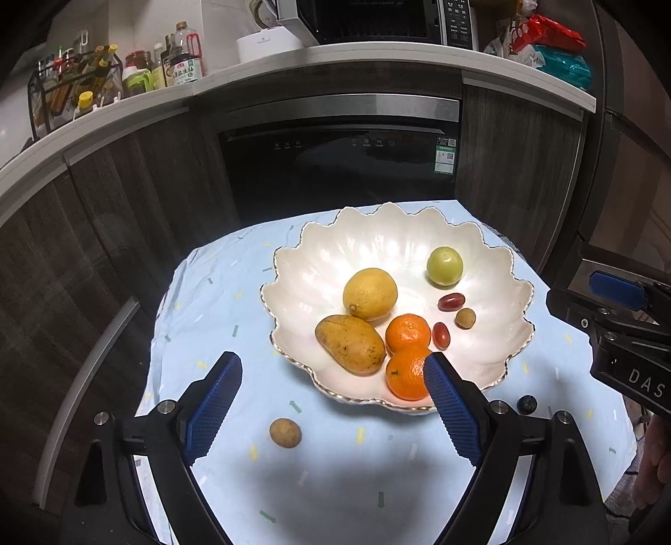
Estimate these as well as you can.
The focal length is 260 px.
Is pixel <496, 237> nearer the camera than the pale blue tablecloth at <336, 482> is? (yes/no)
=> no
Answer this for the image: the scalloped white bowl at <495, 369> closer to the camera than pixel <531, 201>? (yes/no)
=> yes
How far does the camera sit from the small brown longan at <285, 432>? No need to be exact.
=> around 0.19 m
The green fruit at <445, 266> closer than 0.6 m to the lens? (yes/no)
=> yes
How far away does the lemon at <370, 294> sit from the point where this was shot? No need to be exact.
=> around 0.25 m
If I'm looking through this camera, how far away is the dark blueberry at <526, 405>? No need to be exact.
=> around 0.18 m
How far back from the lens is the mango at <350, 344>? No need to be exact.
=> around 0.22 m
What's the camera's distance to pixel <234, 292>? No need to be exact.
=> around 0.34 m
